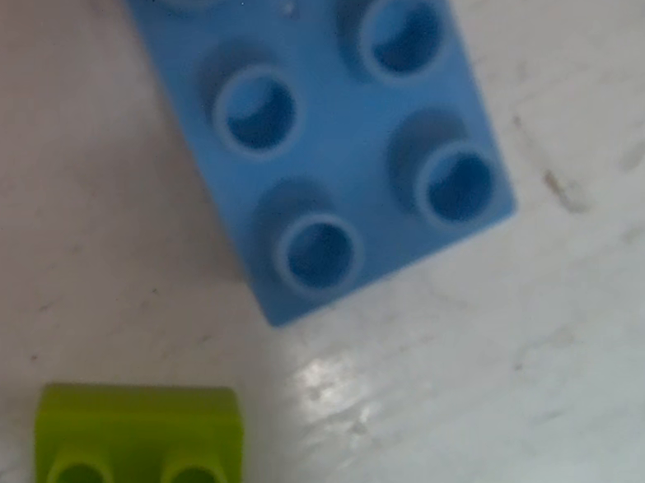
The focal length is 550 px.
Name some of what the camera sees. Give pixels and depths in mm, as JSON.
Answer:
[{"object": "lime brick", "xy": [134, 439], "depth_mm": 78}]

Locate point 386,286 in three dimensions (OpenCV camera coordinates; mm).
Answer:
(9, 7, 94)

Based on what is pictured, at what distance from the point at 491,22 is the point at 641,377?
0.191 ft

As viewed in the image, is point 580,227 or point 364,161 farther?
point 580,227

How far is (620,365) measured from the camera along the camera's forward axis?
10.7cm

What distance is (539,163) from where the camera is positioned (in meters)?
0.10

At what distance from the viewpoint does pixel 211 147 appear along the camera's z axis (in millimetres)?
63

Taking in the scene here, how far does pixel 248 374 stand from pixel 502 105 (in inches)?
2.07

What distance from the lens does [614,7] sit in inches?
3.66

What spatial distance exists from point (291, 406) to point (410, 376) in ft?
0.06

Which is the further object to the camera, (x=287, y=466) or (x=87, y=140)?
(x=287, y=466)

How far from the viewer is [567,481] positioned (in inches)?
4.35

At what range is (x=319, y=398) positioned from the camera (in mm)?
95

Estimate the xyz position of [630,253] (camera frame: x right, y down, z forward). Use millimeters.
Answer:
(43, 2, 103)

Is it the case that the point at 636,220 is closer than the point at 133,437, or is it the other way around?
the point at 133,437

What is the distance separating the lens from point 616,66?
0.10 meters

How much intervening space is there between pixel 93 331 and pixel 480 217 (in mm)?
55

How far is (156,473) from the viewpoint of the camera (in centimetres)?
7.9
